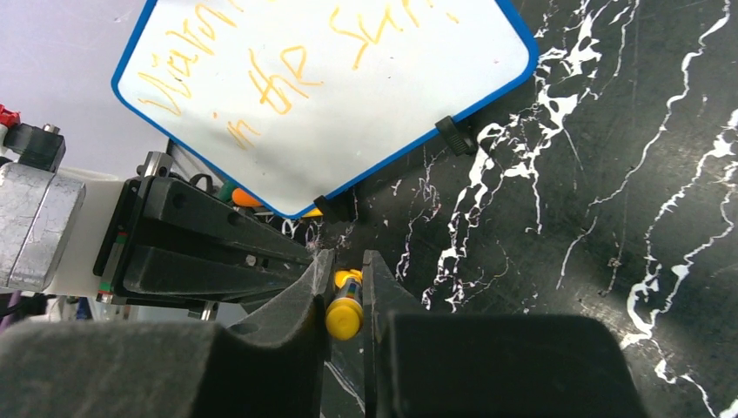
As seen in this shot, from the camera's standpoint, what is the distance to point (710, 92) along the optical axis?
0.20m

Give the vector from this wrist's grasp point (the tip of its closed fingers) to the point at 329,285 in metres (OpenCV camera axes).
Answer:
(-0.004, 0.003, -0.039)

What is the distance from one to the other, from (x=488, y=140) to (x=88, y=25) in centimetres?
64.0

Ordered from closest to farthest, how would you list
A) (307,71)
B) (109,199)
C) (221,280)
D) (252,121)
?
1. (109,199)
2. (221,280)
3. (307,71)
4. (252,121)

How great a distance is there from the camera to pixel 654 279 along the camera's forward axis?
8.58 inches

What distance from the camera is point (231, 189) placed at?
1.708ft

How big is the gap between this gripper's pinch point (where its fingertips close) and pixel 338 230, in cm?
25.7

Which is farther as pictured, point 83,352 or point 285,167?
point 285,167

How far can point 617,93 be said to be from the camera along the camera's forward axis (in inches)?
9.24

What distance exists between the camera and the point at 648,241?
0.22 metres

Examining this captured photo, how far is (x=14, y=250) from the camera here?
0.409ft

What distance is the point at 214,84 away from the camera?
0.31 meters

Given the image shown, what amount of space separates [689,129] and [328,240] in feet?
1.03

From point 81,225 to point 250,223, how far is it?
0.08 m

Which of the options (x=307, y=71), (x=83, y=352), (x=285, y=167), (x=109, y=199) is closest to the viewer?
(x=83, y=352)

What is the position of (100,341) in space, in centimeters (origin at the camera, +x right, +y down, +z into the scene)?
(-2.3, 1.1, 3.2)

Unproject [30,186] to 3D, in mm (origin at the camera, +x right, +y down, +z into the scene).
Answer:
(-117, -9, 129)

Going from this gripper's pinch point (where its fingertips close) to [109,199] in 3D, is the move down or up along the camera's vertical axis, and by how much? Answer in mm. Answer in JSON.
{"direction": "up", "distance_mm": 24}

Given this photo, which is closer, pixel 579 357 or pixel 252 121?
pixel 579 357

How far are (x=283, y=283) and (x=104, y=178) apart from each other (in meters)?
0.10

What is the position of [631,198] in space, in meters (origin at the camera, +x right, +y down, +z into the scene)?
(0.159, -0.009, 0.227)

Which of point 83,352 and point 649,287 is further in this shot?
point 649,287

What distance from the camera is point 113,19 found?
0.59 m

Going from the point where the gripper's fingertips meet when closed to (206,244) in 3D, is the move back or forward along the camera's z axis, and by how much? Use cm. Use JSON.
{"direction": "forward", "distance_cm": 5.5}

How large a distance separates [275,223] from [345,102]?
238mm

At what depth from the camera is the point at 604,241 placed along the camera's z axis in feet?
0.78

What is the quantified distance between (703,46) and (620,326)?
0.545 feet
